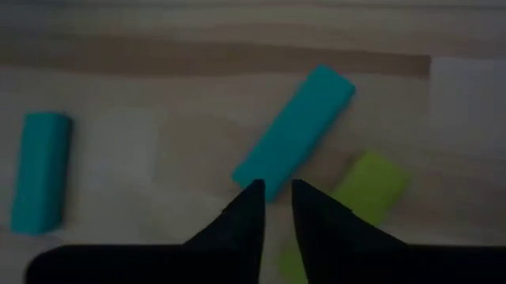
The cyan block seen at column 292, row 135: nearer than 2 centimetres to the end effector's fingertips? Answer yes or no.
No.
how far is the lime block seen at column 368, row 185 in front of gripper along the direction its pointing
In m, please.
Roughly 0.016 metres.
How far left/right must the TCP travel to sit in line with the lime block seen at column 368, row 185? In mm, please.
45 millimetres to the right.
